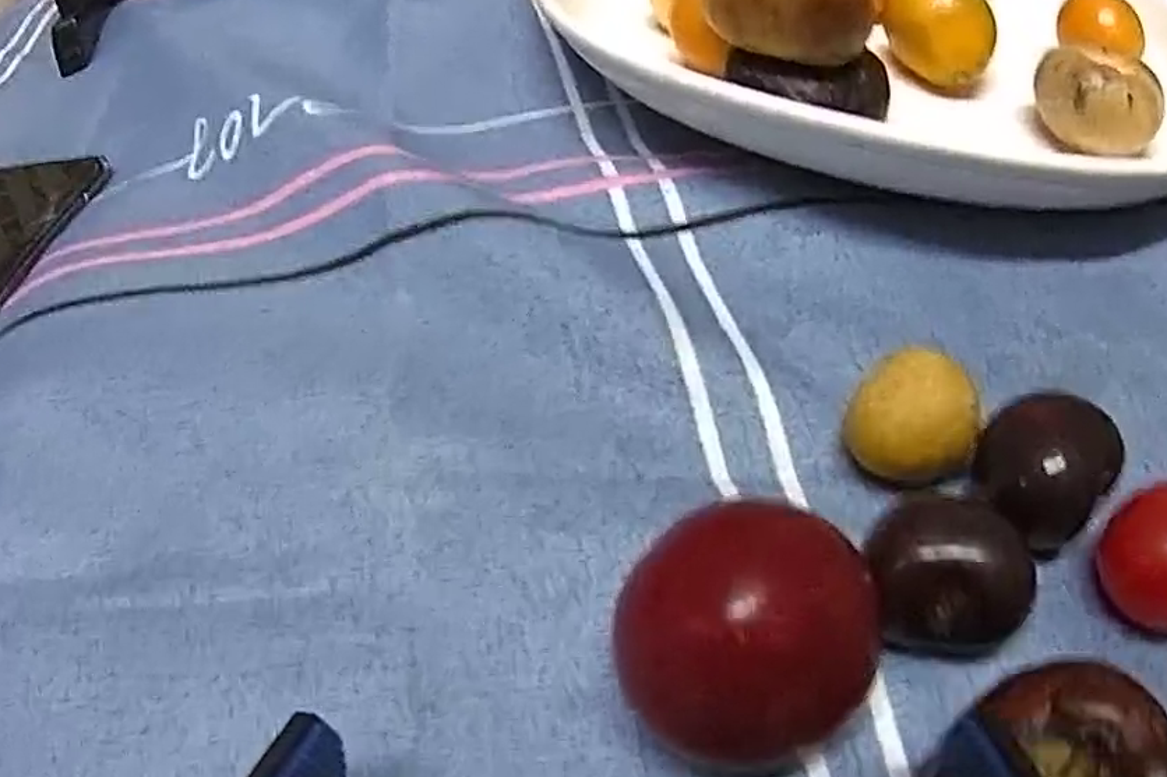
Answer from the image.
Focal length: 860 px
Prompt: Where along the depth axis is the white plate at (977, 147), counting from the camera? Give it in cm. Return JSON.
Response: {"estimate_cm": 17.5}

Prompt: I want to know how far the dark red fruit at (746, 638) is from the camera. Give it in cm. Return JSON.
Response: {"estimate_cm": 11.2}

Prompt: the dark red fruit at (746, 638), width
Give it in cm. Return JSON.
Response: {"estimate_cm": 3.9}

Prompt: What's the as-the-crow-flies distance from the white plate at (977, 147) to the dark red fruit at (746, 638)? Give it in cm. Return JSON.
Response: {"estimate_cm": 13.2}

